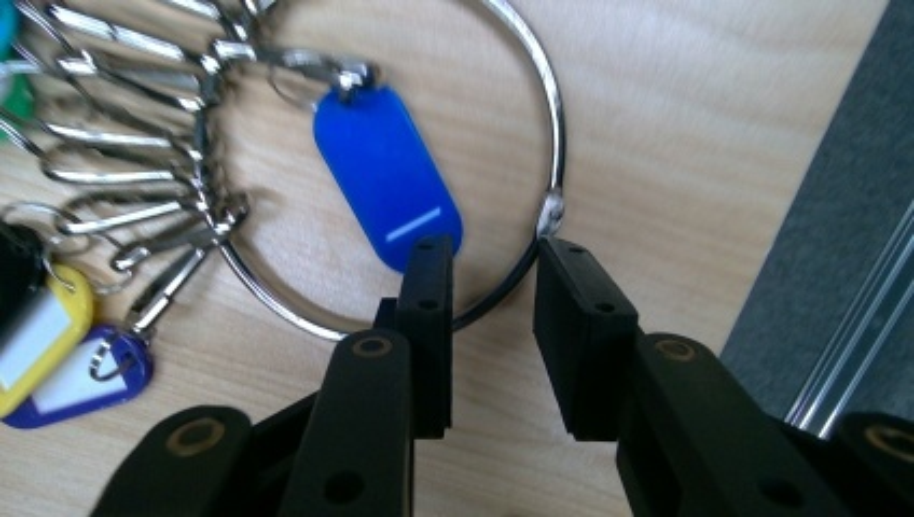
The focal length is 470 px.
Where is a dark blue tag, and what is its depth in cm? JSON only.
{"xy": [367, 134], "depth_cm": 10.5}
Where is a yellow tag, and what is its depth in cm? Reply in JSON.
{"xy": [39, 341], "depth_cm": 11.5}
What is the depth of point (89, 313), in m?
0.114
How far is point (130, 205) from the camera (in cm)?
11.3
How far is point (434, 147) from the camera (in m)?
0.110
